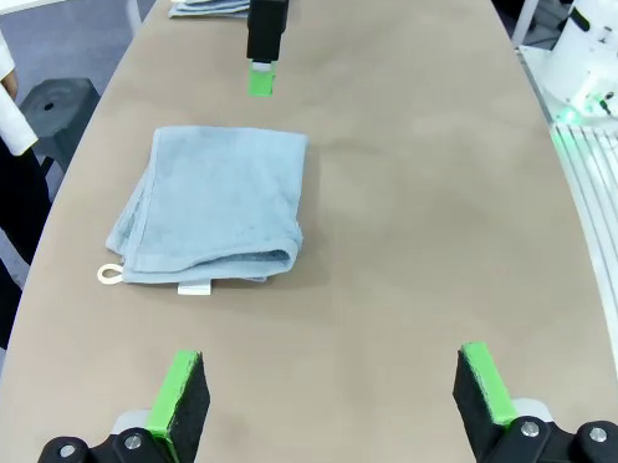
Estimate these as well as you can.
[request] Depth order question: does point (611, 274) come after point (478, 290) going away from the camera? True or false?
[reply] true
[request] What distance is point (275, 341) from the camera at?
[reply] 37.8 centimetres
[request] depth of point (577, 40)
[reply] 65.5 centimetres
[request] From where this photo was taken, how far away is point (401, 370)?
[reply] 36.5 centimetres
[request] hey which is further back, point (42, 13) or point (490, 98)
[reply] point (42, 13)
[request] How distant is point (577, 40) from point (611, 274)?
[reply] 41.8 centimetres
